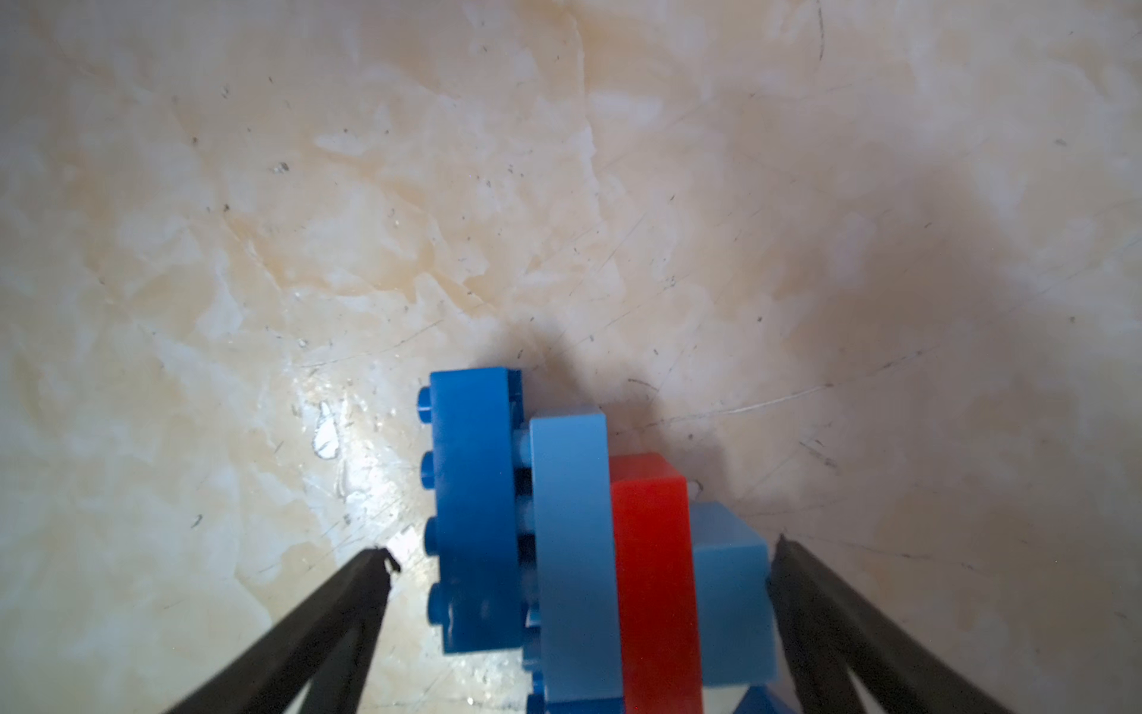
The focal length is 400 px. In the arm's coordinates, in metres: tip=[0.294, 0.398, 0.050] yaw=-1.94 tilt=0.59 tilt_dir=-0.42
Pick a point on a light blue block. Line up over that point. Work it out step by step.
Light blue block: pixel (574, 525)
Going straight down, the gripper lands at: (576, 575)
Error right in the picture ≈ 0.000 m
Error up in the picture ≈ 0.011 m
Picture right, in the arm's axes = (cos(yaw), sin(yaw)) = (cos(-1.94), sin(-1.94)) = (-0.361, -0.933)
Picture up, in the arm's axes = (-sin(yaw), cos(yaw)) = (0.933, -0.361)
Move = error right × picture right + error up × picture up = 0.000 × (-0.361, -0.933) + 0.011 × (0.933, -0.361) = (0.010, -0.004) m
New position = tip + move = (0.294, 0.398) + (0.010, -0.004) = (0.304, 0.394) m
Distance to move = √(0.010² + (-0.004)²) = 0.011 m
Already lined up (within 0.02 m)? 0.011 < 0.02, so yes
